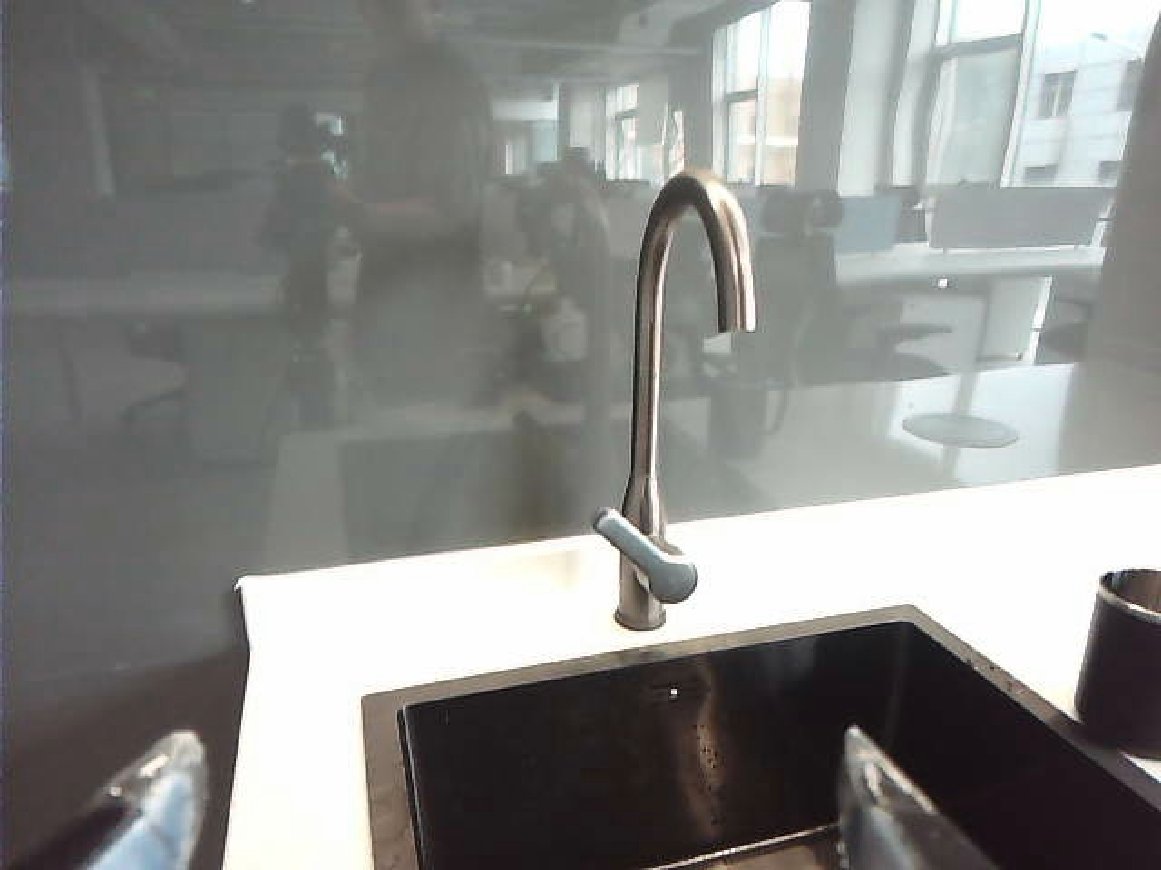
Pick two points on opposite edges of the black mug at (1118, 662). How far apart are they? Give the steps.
True span ≈ 12.2 cm
Edges: (1118, 571), (1118, 745)
Span in the image = 745 − 571 = 174 px
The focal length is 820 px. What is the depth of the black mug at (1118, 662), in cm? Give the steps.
Depth = focal length × true span ÷ span in the image = 820 × 12.2 ÷ 174 = 57.5 cm
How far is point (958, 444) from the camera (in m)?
0.910
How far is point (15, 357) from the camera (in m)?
0.588
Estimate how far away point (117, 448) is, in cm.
62.9
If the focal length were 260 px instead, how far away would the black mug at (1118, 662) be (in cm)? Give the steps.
Depth = focal length × true span ÷ span in the image = 260 × 12.2 ÷ 174 = 18.2 cm
